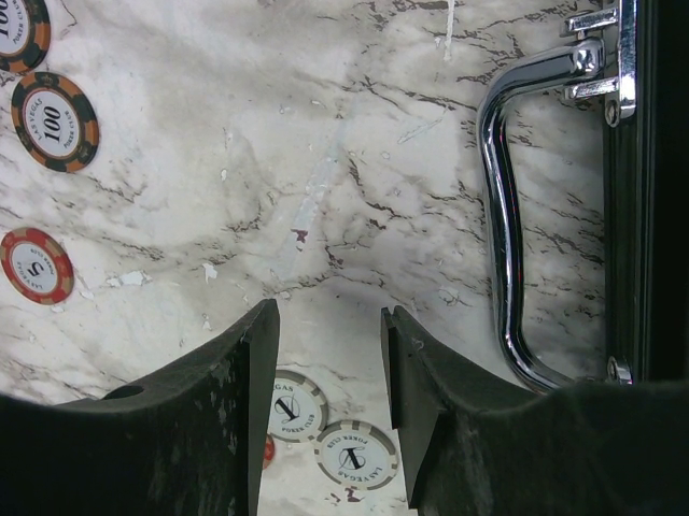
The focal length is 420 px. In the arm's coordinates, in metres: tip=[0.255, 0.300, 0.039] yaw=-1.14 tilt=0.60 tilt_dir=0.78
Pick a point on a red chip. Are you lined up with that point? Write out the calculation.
Red chip: at (37, 266)
Where the gripper would land if lowered vertically: (347, 290)
Offset right in the picture ≈ -0.156 m
Offset up in the picture ≈ 0.002 m
Picture right, in the arm's axes = (cos(yaw), sin(yaw)) = (cos(-1.14), sin(-1.14)) = (0.418, -0.909)
Picture up, in the arm's axes = (-sin(yaw), cos(yaw)) = (0.909, 0.418)
Move = offset right × picture right + offset up × picture up = -0.156 × (0.418, -0.909) + 0.002 × (0.909, 0.418) = (-0.063, 0.143) m
New position = tip + move = (0.255, 0.300) + (-0.063, 0.143) = (0.192, 0.443) m
Length of the move = √((-0.063)² + 0.143²) = 0.156 m
Lined up (within 0.02 m)? 0.156 ≥ 0.02, so no
